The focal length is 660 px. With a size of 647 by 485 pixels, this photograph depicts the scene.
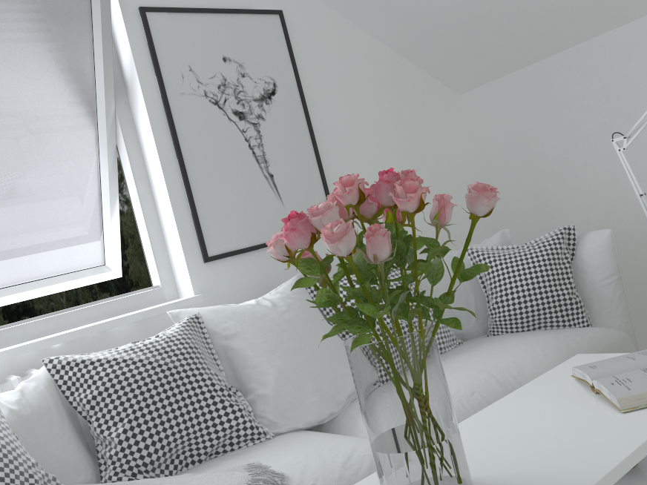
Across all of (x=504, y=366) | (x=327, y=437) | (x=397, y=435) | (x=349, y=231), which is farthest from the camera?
(x=504, y=366)

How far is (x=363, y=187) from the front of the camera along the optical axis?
1.16 meters

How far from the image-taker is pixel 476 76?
3.62 m

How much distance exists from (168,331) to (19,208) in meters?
0.94

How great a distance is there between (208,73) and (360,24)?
3.21 ft

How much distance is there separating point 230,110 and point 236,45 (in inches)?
12.3

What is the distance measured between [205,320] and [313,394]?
45 centimetres

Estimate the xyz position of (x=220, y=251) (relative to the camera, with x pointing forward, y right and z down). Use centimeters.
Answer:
(272, -42, 4)

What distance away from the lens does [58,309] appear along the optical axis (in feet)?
21.3

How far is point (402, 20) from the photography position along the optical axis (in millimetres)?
3297

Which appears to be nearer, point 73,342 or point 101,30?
point 73,342

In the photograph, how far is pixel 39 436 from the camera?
1.80 m

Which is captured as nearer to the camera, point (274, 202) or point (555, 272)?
point (555, 272)

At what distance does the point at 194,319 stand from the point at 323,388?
495 mm

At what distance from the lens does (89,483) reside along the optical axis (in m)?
1.83

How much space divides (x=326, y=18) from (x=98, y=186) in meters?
1.40

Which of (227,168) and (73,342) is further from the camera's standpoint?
(227,168)

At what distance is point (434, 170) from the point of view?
360 centimetres

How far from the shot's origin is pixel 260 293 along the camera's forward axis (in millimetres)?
2817

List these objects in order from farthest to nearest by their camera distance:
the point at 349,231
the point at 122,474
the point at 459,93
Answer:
the point at 459,93, the point at 122,474, the point at 349,231

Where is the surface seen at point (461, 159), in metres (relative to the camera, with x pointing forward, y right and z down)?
(3.74, 0.78, -0.47)

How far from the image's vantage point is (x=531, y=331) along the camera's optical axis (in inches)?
103

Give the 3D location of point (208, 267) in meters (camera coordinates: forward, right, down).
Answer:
(2.69, -0.47, 0.10)
